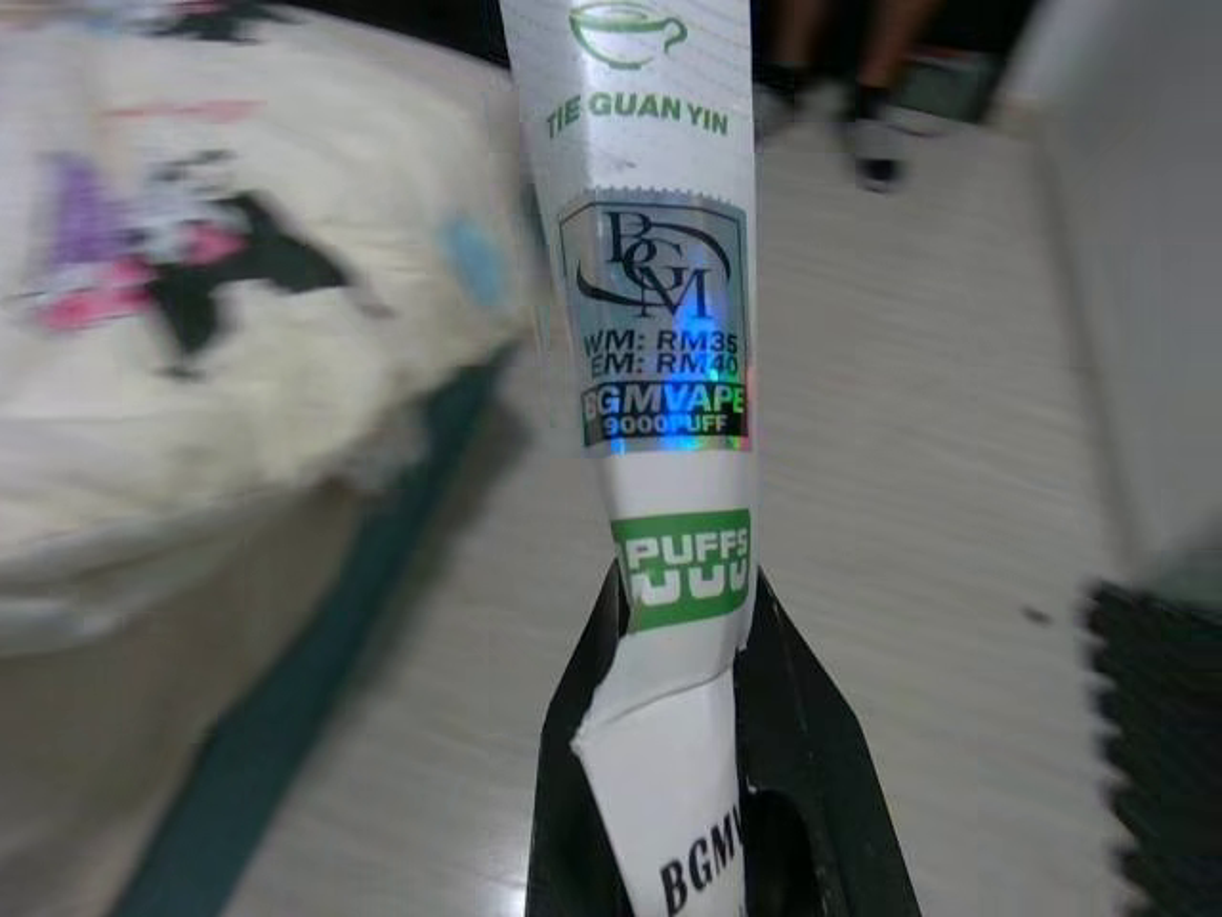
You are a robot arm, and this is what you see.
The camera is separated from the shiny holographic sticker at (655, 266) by 2.8 inches.
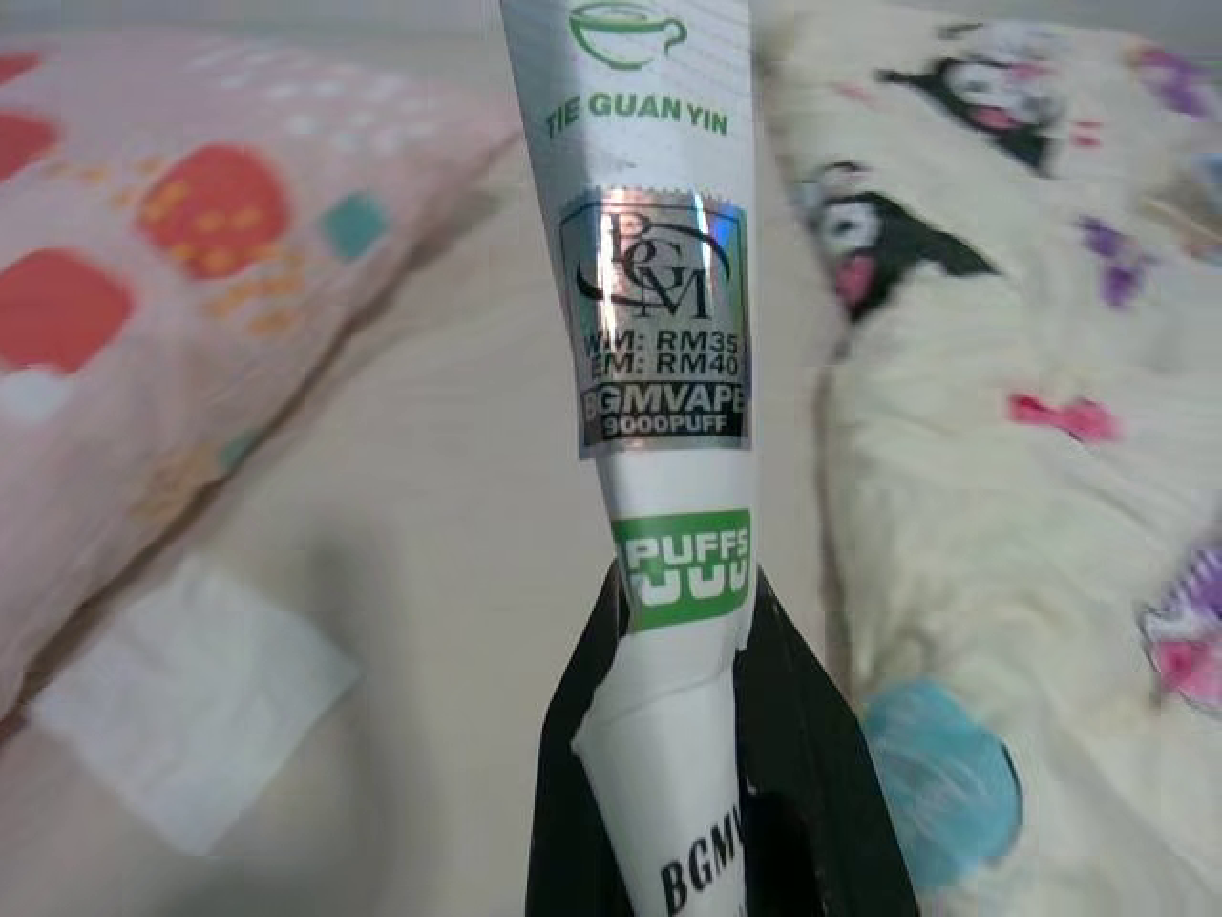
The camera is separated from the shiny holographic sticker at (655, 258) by 2.9 inches.
